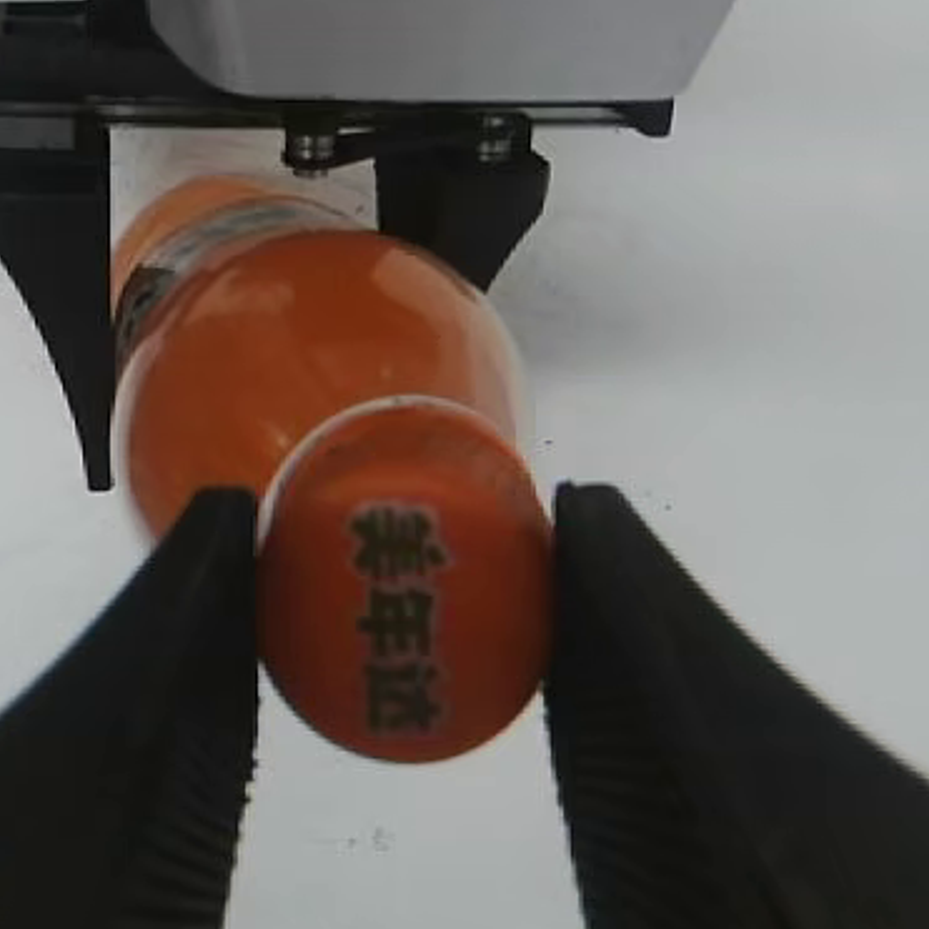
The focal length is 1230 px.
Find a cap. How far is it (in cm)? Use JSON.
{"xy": [406, 589], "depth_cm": 10.9}
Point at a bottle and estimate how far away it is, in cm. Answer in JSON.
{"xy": [311, 364], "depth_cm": 14.9}
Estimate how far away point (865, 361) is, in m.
0.402
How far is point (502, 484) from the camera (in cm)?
11.3
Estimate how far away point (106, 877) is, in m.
0.063
